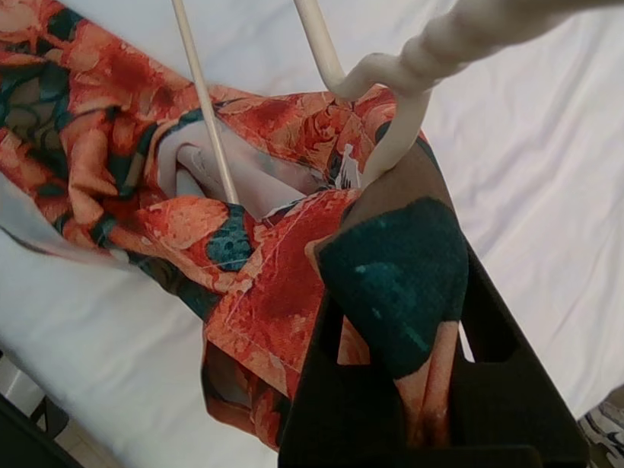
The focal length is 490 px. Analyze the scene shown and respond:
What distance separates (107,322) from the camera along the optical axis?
0.465m

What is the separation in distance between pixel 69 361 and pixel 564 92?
56.2cm

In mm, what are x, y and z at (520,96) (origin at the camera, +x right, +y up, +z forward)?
(224, 147, 504)

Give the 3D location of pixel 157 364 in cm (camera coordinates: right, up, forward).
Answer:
(-14.2, -12.1, 47.1)

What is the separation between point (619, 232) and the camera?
1.708ft

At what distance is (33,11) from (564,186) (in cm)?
52.5

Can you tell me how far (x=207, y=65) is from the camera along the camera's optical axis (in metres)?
0.461

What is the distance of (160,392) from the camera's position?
0.472 m

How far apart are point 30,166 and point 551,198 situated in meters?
0.494

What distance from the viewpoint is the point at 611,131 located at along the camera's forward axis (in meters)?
0.515

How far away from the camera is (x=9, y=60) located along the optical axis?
41.5 cm

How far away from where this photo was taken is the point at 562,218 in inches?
20.09

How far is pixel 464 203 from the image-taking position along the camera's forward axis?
492 millimetres

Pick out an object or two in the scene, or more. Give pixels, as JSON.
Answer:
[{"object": "shoe", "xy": [618, 431]}]

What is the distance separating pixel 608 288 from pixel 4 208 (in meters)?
0.604
